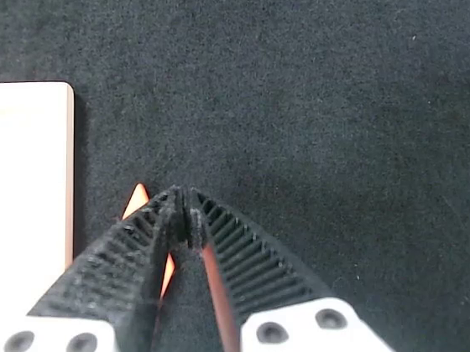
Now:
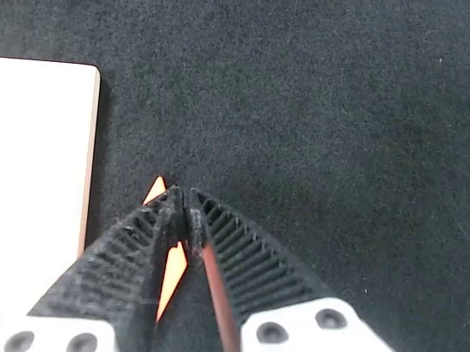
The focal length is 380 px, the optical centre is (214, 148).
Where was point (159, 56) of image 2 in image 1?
[130, 65]
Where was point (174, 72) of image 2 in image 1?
[146, 80]
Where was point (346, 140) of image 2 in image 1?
[324, 128]
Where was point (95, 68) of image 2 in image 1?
[66, 84]
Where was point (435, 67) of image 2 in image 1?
[408, 46]
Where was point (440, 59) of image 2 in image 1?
[413, 37]
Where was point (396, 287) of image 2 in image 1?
[388, 270]
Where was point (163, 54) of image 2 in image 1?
[133, 63]
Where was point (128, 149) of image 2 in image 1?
[108, 160]
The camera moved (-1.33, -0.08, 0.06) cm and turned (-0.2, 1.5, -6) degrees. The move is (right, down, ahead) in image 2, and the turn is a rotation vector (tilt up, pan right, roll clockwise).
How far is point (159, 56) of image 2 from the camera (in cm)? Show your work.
Same point in image 1: (130, 65)
Lens distortion: small
With the camera's turn undone = (130, 65) rotated by (0.2, -1.5, 6) degrees = (129, 54)
Disparity in x = 129 − 159 = -30 px
Pixels from centre = 129 − 214 = -85 px
Depth = (focal length × move right − pixels from centre × move ahead) / disparity = (380 × (-1.33) − (-85) × 0.06) / (-30) = (-505.4 − (-5.1)) / (-30) = -500.3 / (-30) = 16.7 cm
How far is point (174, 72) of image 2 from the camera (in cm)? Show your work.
Same point in image 1: (146, 80)
Lens distortion: small
With the camera's turn undone = (146, 80) rotated by (0.2, -1.5, 6) degrees = (143, 71)
Disparity in x = 143 − 174 = -31 px
Pixels from centre = 143 − 214 = -71 px
Depth = (focal length × move right − pixels from centre × move ahead) / disparity = (380 × (-1.33) − (-71) × 0.06) / (-31) = (-505.4 − (-4.26)) / (-31) = -501.14 / (-31) = 16.2 cm
